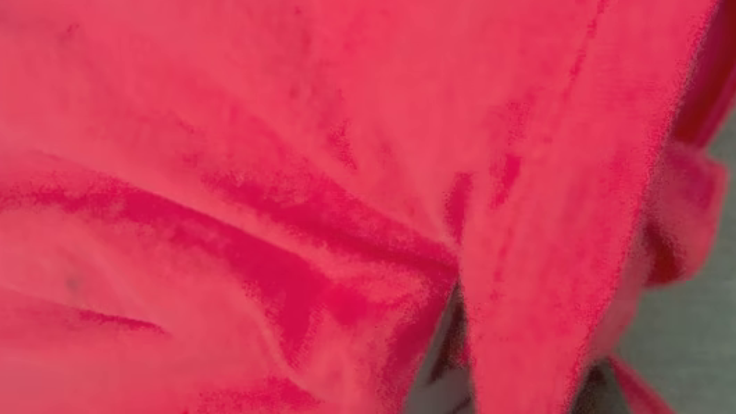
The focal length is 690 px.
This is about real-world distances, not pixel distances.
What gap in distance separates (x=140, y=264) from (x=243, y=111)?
1.86 inches

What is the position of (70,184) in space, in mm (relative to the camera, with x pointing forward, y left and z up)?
(188, 74, 6)

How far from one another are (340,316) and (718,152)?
0.250 ft

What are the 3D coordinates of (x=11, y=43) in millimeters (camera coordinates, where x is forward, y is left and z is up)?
(184, 85, 40)

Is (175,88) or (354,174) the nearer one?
(354,174)

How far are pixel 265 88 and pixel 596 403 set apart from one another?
8.9cm

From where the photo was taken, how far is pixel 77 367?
7.87 inches

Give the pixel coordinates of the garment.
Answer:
(245,96)

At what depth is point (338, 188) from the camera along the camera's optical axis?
0.134m

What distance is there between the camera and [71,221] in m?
0.182

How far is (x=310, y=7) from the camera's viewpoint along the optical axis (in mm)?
130

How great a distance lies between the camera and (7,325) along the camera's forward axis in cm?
22.2

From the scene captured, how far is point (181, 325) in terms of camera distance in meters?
0.165

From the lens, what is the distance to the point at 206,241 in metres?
0.160

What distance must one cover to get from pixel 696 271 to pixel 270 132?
85mm

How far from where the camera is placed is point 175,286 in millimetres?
161
